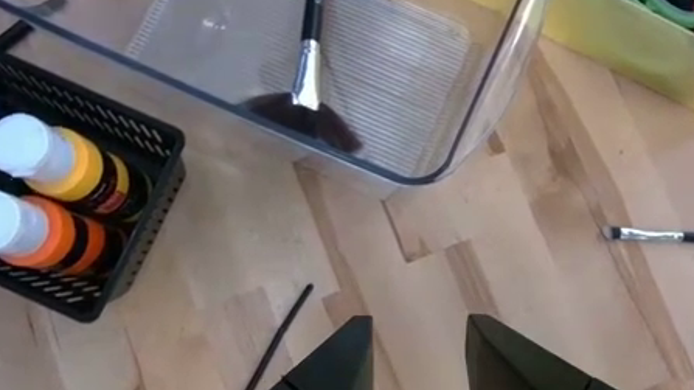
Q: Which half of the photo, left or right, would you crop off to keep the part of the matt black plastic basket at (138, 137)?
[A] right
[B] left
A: A
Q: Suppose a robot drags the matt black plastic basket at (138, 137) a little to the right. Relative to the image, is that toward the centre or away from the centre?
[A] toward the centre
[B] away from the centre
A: A
